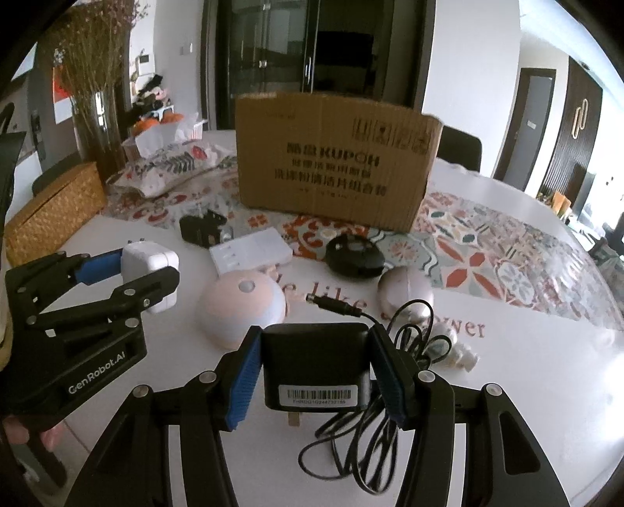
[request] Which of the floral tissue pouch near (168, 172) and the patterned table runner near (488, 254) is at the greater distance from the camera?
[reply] The floral tissue pouch is further away.
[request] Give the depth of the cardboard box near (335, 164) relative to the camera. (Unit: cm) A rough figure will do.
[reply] I'd estimate 25 cm.
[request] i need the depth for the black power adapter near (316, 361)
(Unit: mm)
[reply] Estimated at 100 mm.
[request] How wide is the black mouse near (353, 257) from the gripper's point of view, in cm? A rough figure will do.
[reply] 6 cm or so.
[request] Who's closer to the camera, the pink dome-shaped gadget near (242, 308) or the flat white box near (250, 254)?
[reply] The pink dome-shaped gadget is the nearer one.
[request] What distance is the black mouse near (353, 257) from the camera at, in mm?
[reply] Around 221 mm.
